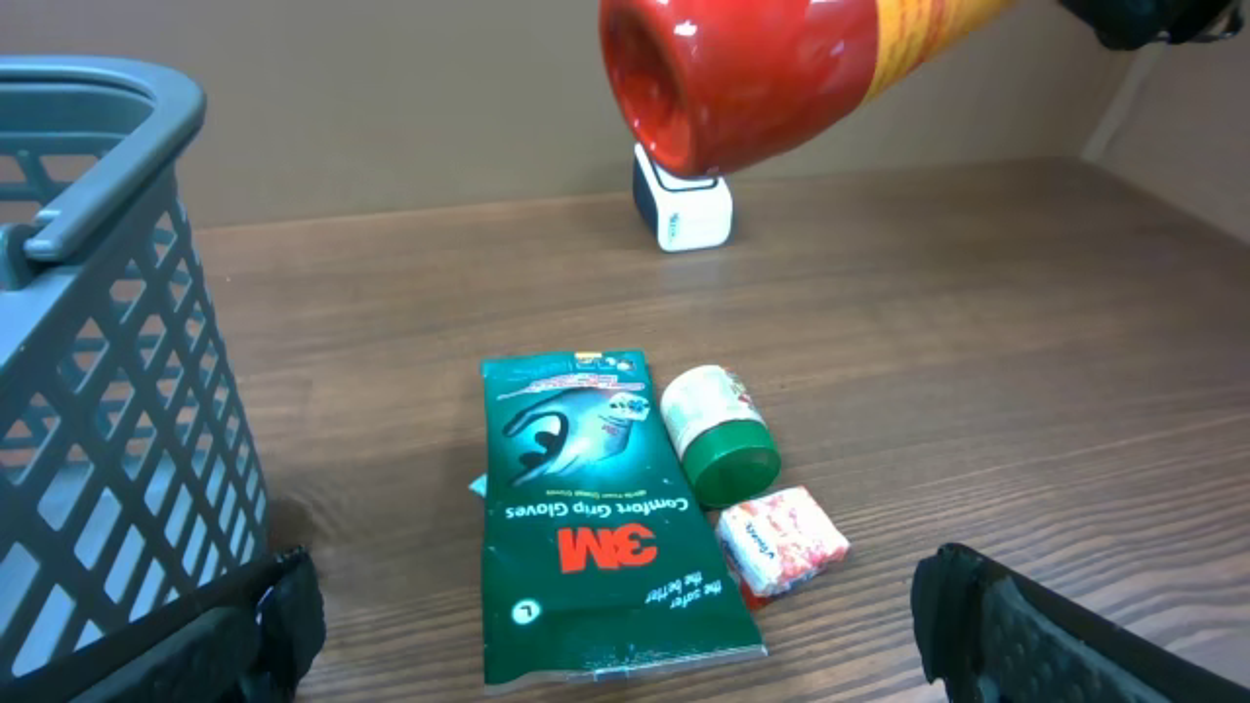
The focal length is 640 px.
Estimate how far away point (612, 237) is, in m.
0.73
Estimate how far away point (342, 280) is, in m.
0.64
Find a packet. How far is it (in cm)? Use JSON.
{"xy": [610, 594], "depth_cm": 34.0}
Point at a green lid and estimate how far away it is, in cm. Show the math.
Location: (731, 461)
Edges: (689, 481), (771, 445)
Size in the image = √((771 - 689)² + (481 - 445)²) = 90 px
Real size ≈ 6.0 cm
Distance = focal length × real size / size in the image = 640 × 6.0 / 90 = 42.7 cm
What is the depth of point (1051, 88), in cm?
90.5
